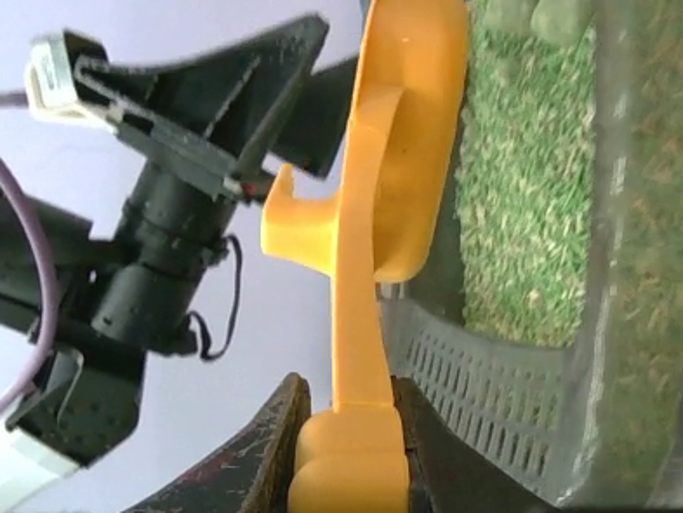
[request] which is nearer, pixel column 14, row 468 or pixel column 141, row 458
[reply] Pixel column 14, row 468
[request] What's the distance between pixel column 577, row 251 and pixel column 628, row 291?
[reply] 10.7 cm
[request] Would you say pixel column 496, row 237 lies more than 70 cm from where the camera is?
[reply] Nope
[request] Check if pixel column 628, row 291 is closer to camera than pixel column 577, row 251.
[reply] Yep
[request] Estimate the camera's range to pixel column 609, row 46.
[reply] 17.6 cm
[request] Please estimate how far pixel column 609, row 46 lies from pixel column 496, row 237.
[reply] 20.1 cm
[request] i need the depth for pixel column 386, row 214
[reply] 19.4 cm
